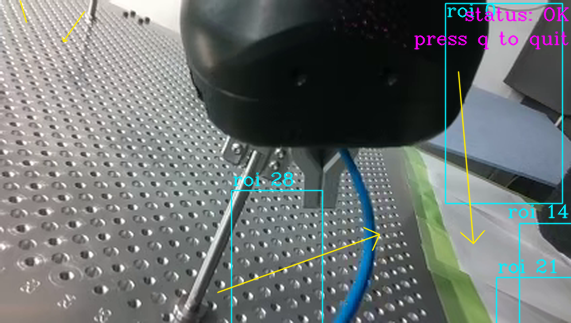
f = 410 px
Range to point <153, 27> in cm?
75.9

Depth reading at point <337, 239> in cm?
38.0

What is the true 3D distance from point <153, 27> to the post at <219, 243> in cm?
66.0

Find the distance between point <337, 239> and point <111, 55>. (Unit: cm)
39.6

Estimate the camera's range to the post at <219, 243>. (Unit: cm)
21.7

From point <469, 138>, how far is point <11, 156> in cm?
88.9

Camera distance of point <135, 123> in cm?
41.5

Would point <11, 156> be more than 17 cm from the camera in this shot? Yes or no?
yes

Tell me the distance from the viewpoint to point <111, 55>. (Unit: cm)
55.0

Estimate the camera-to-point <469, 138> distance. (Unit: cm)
93.7

